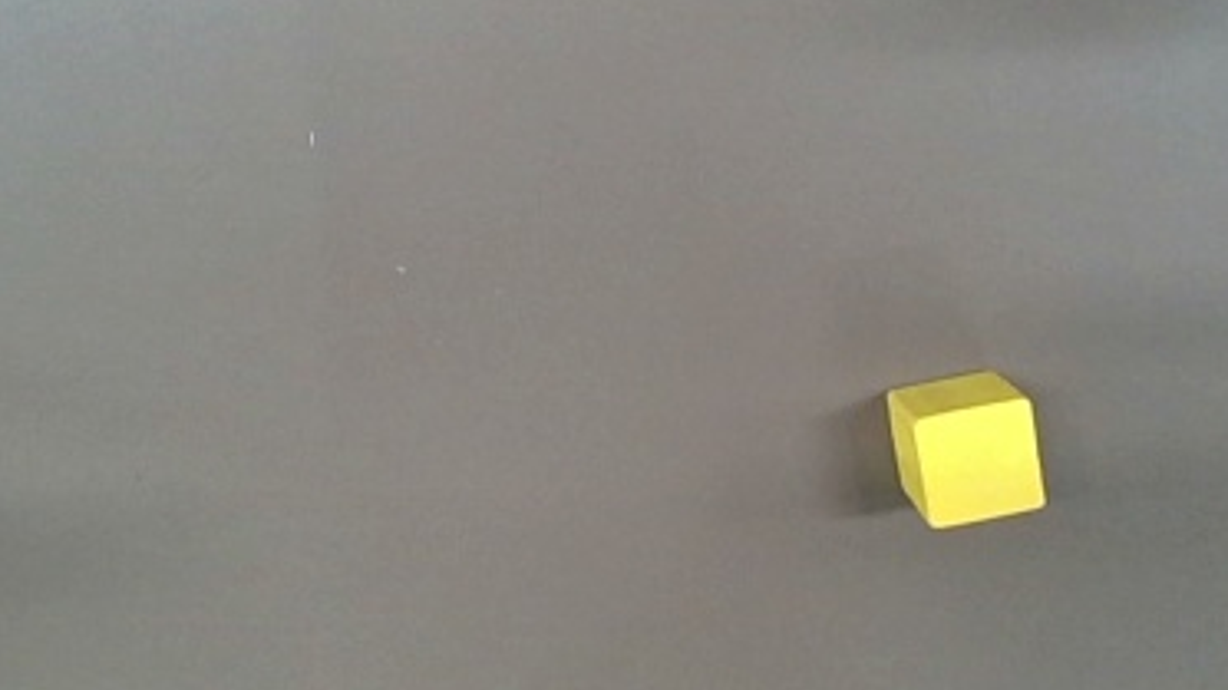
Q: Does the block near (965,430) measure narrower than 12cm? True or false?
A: true
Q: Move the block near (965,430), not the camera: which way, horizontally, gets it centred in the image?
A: left
